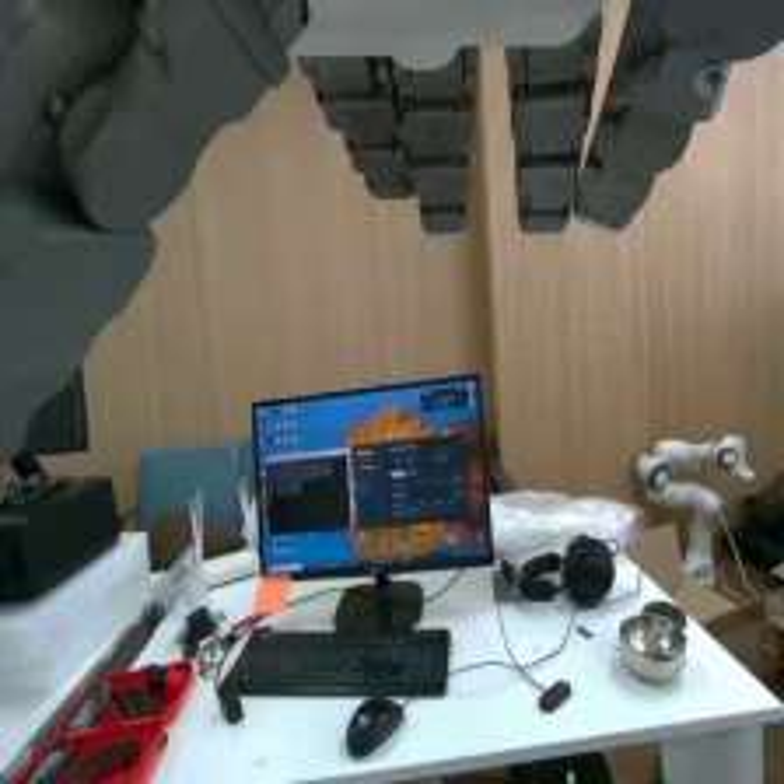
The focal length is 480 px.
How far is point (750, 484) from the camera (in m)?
2.814
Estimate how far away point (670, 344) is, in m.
2.721
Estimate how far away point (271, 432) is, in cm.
115.2
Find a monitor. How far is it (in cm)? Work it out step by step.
Position in the image: (379, 484)
Edges: (260, 506), (484, 490)
Apparent size = sqrt((484 - 260)^2 + (506 - 490)^2) = 225 px
True size ≈ 52.8 cm
Distance from the camera = focal length * true size / apparent size = 480 * 52.8 / 225 = 112.6 cm
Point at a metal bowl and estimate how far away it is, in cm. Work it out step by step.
Position in the image: (652, 645)
Edges: (624, 649), (684, 649)
Apparent size = 684 - 624 = 60 px
True size ≈ 10.1 cm
Distance from the camera = focal length * true size / apparent size = 480 * 10.1 / 60 = 80.8 cm
